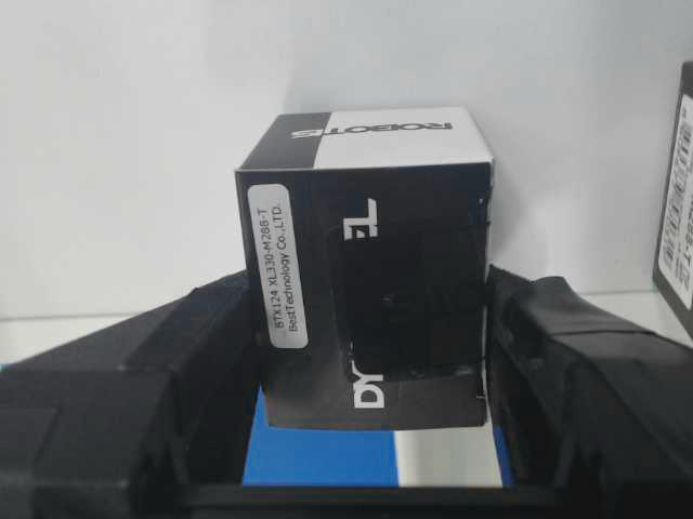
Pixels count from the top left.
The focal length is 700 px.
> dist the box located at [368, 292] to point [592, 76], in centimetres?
About 8.6 cm
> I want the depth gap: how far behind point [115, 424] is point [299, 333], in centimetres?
About 5.9 cm
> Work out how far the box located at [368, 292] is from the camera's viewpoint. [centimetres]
About 13.2 cm
